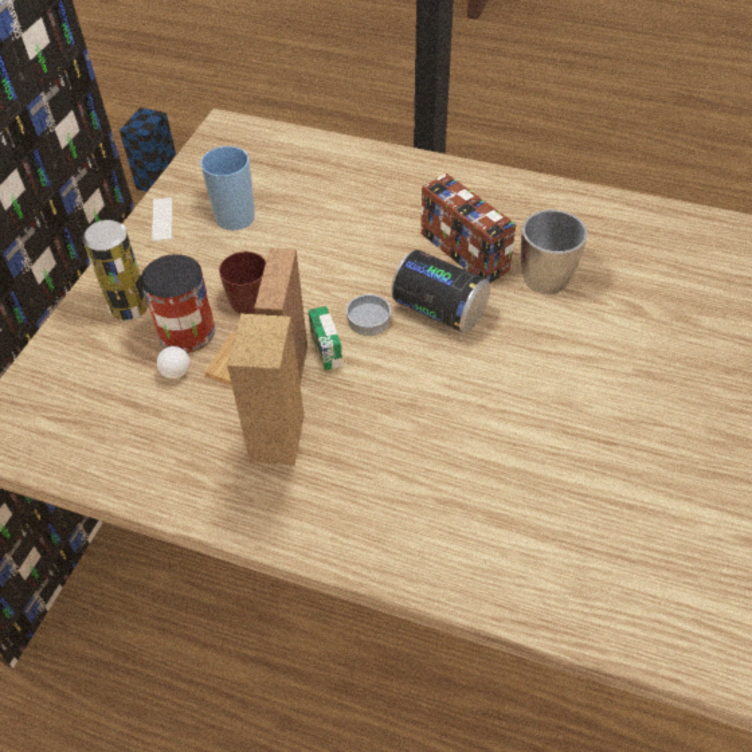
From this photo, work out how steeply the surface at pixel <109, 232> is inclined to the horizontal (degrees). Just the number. 0
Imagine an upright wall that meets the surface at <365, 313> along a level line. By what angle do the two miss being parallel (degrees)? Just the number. 90
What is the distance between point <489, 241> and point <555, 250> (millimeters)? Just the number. 121
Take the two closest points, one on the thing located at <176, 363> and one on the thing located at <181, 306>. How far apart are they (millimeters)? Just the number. 9
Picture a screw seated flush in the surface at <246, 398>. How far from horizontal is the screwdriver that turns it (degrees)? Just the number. 0
